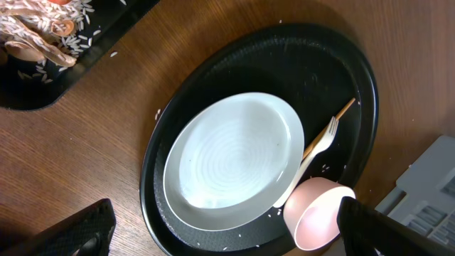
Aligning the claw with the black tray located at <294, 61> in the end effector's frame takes 7.9cm to the right and 2.3cm up.
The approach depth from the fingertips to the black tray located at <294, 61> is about 21.0cm.
